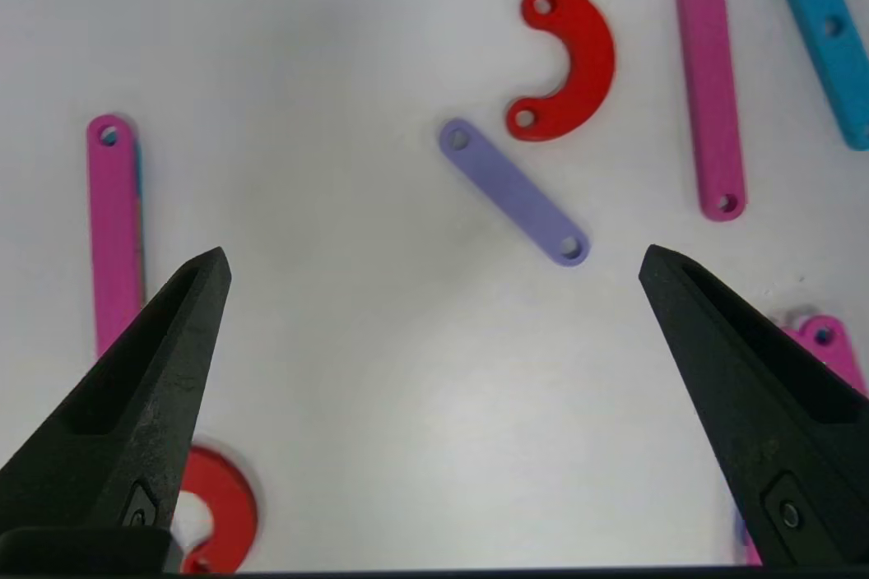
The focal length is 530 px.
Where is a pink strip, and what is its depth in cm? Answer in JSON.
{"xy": [717, 113], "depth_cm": 23.5}
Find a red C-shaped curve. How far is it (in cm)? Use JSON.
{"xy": [559, 111], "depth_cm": 23.9}
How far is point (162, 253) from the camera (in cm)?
25.1
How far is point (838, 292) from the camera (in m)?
0.25
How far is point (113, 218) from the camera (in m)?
0.23
